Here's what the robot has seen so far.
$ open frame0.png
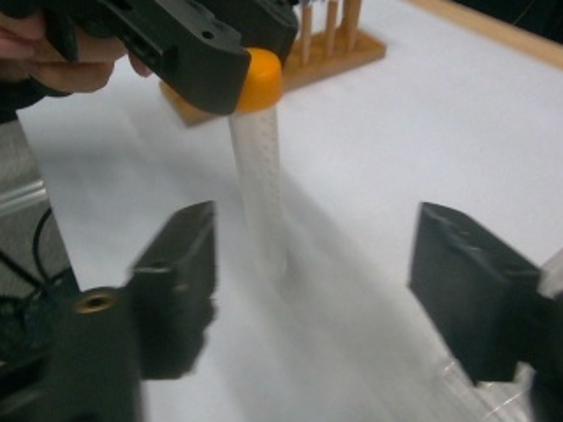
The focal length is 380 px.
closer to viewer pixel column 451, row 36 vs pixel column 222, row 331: Pixel column 222, row 331
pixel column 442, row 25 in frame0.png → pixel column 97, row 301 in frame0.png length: 0.543 m
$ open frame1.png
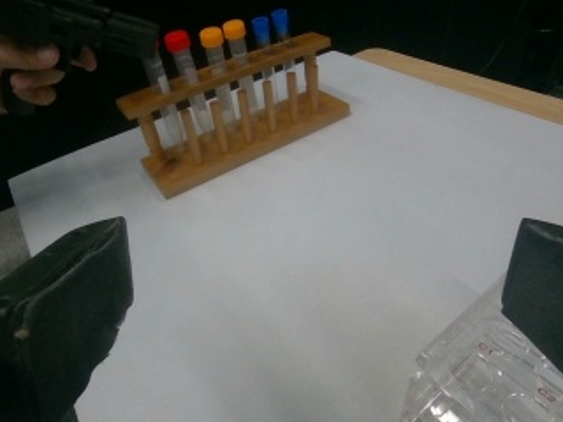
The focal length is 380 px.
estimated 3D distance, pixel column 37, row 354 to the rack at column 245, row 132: 0.363 m
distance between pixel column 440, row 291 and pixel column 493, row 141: 0.207 m
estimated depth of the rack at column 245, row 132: 0.404 m
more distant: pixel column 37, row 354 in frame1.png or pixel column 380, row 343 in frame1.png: Pixel column 380, row 343 in frame1.png
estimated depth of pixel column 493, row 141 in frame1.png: 0.391 m
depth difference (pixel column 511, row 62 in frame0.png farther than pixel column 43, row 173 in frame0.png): 0.109 m
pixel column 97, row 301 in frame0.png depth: 0.067 m
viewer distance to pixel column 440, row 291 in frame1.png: 0.266 m
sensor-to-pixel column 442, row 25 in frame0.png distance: 0.485 m
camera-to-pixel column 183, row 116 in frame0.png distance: 0.345 m
